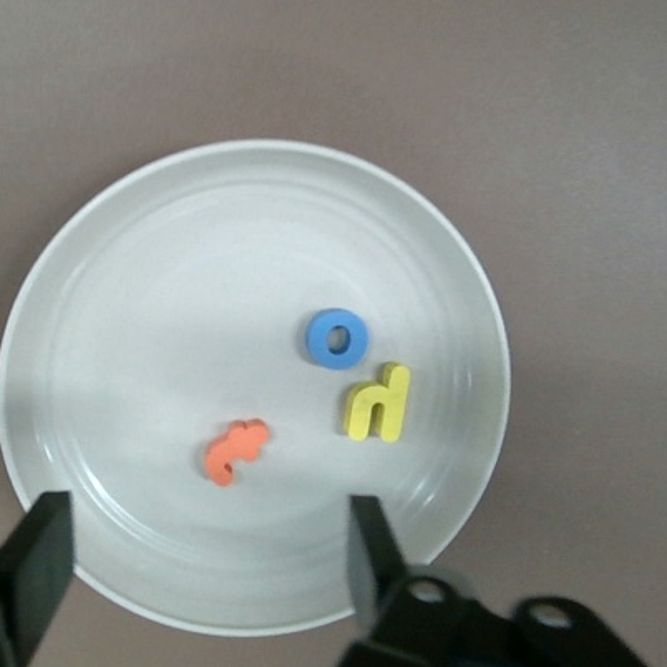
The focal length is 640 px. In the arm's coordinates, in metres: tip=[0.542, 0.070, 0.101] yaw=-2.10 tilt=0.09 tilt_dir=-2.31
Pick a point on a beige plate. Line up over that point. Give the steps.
Beige plate: pixel (136, 287)
Where the gripper would land: (206, 400)
Offset right in the image ~ -0.027 m
Offset up in the image ~ 0.048 m
Image right, in the arm's axes = (cos(yaw), sin(yaw)) = (cos(-2.10), sin(-2.10)) = (-0.505, -0.863)
Image up, in the arm's axes = (-sin(yaw), cos(yaw)) = (0.863, -0.505)
Move = offset right * image right + offset up * image up = -0.027 * (-0.505, -0.863) + 0.048 * (0.863, -0.505) = (0.055, -0.001) m
Goal = tip + move = (0.542, 0.070) + (0.055, -0.001) = (0.597, 0.069) m
Distance to move = sqrt(0.055**2 + (-0.001)**2) = 0.055 m
Lined up before moving (within 0.02 m)? 0.055 >= 0.02, so no
